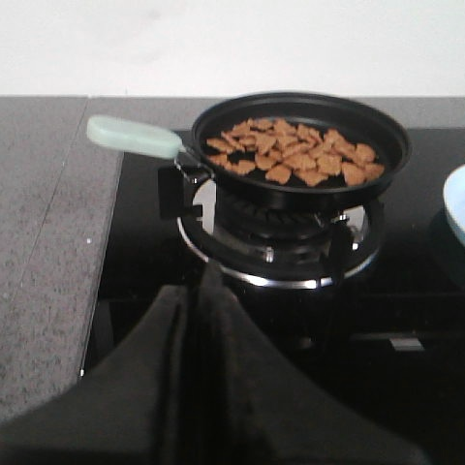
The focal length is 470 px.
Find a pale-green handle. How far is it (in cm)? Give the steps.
Location: (108, 131)
Edge pixels: (87, 127), (182, 148)
Size in pixels = √((182 - 87)² + (148 - 127)²) = 97 px
Physical size ≈ 6.4 cm
Distance from the camera = focal length × physical size / size in pixels = 470 × 6.4 / 97 = 31.0 cm
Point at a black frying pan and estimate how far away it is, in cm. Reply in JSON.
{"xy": [358, 121], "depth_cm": 41.2}
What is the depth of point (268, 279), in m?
0.354
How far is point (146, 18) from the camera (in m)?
0.584
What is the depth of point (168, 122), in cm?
58.4
